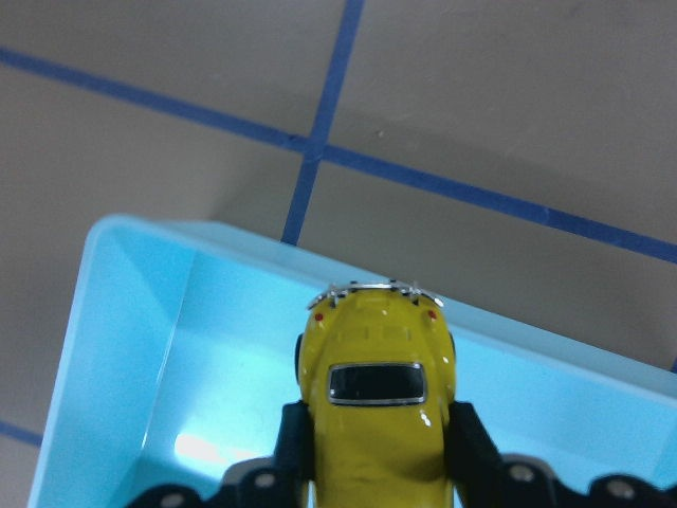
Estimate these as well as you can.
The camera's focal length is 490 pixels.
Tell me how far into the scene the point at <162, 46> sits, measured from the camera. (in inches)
11.2 inches.
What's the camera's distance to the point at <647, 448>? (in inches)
11.5 inches.
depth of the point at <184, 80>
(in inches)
11.2 inches.
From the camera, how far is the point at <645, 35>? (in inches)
10.3 inches.
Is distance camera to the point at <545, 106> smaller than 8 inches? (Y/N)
N.
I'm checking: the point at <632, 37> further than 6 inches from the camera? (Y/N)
Y.
